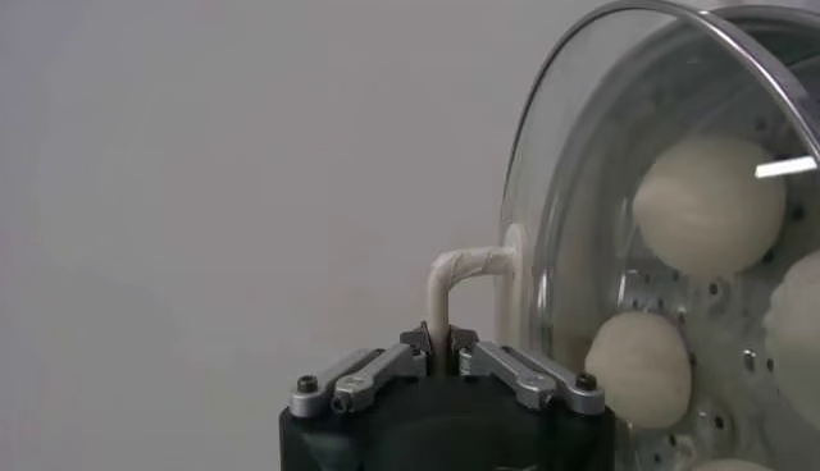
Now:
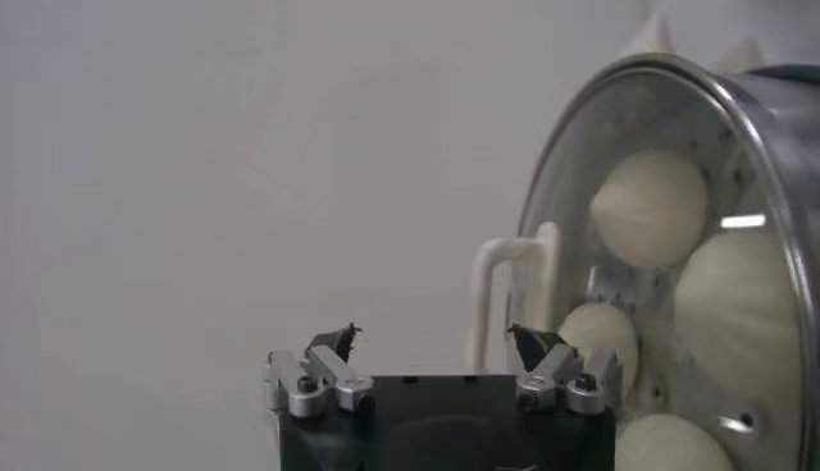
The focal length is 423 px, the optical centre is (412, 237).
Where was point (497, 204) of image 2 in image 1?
[509, 192]
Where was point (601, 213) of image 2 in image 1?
[644, 210]
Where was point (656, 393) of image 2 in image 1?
[719, 424]
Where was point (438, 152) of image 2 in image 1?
[441, 139]
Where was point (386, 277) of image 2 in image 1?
[391, 280]
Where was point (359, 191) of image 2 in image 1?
[356, 187]
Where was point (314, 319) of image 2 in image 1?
[316, 330]
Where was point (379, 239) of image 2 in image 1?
[381, 240]
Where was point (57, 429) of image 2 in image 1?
out of view
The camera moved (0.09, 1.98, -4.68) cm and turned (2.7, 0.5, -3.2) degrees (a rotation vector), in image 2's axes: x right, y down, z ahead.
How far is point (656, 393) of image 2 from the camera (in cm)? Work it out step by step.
In image 1: (719, 424)
Lens distortion: small
Corrected for the turn = (719, 424) rotated by (-2.7, -0.5, 3.2) degrees = (709, 464)
Parallax in y = 464 − 393 = 71 px
Pixels from centre = 464 − 237 = 227 px
Depth = (focal length × move down − pixels from centre × move ahead) ÷ parallax = (423 × 1.98 − 227 × (-4.68)) ÷ 71 = (837.54 − (-1062.36)) ÷ 71 = 1899.9 ÷ 71 = 26.8 cm
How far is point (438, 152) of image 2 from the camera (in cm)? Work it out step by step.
In image 1: (441, 139)
Lens distortion: small
Corrected for the turn = (441, 139) rotated by (-2.7, -0.5, 3.2) degrees = (442, 161)
Parallax in y = 161 − 152 = 9 px, too small to triangulate
Depth ≈ 53.0 cm
